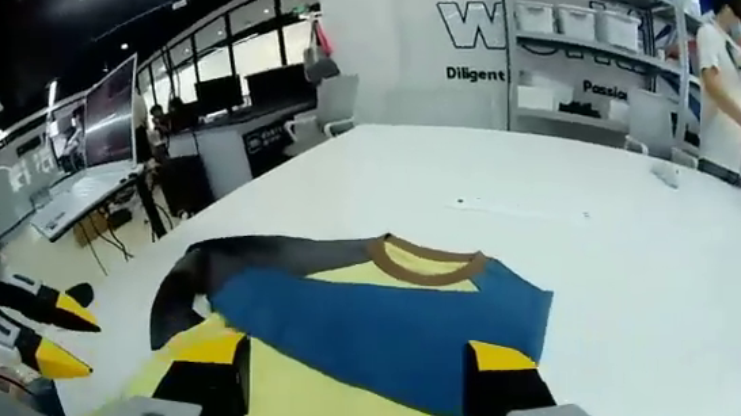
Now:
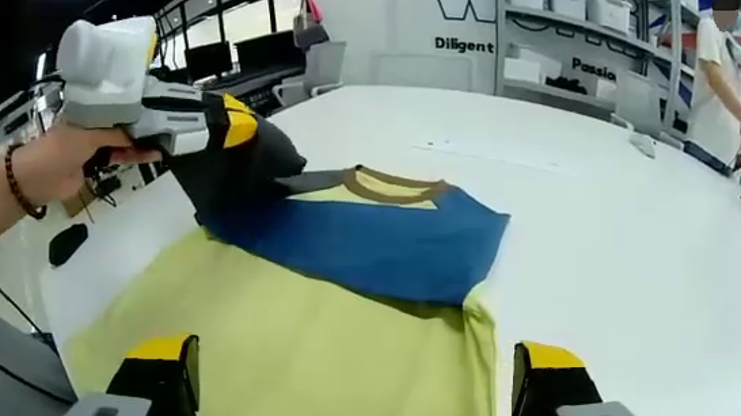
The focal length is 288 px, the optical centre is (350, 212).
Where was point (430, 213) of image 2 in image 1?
[471, 297]
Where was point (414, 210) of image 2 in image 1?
[453, 294]
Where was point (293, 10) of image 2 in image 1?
[303, 42]
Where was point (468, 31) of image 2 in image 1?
[479, 60]
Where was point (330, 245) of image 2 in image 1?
[364, 344]
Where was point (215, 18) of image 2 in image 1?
[225, 50]
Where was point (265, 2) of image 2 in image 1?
[274, 33]
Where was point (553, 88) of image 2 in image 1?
[566, 114]
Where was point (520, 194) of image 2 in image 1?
[556, 256]
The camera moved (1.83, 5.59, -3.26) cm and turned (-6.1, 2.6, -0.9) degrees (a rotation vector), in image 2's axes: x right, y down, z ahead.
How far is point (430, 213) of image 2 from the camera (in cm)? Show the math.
In image 1: (471, 297)
Lens distortion: too large to triangulate
Depth ≈ 30.3 cm
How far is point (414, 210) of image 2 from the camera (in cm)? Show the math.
In image 1: (453, 294)
Lens distortion: too large to triangulate
Depth ≈ 31.0 cm
